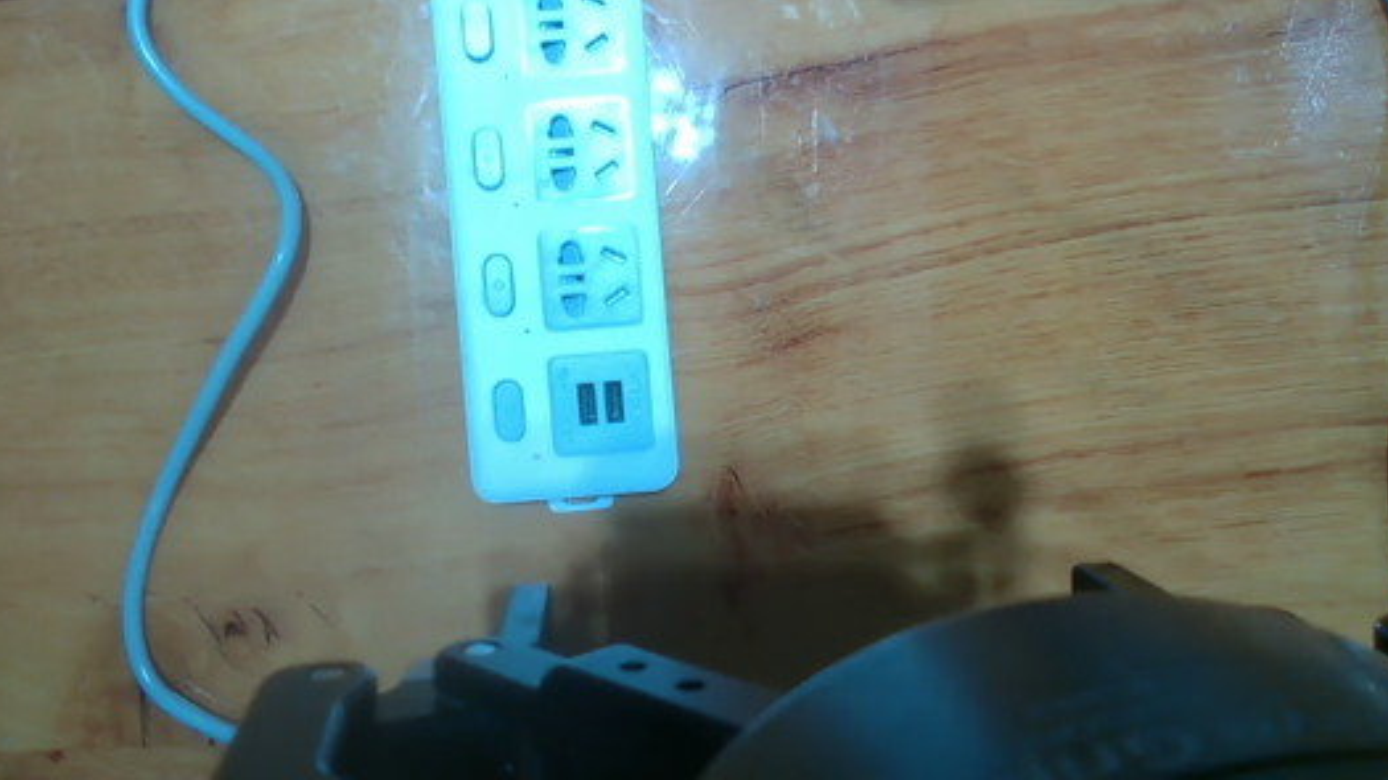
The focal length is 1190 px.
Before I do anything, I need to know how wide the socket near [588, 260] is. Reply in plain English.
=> Edge to edge, the socket near [588, 260] spans 3.3cm.
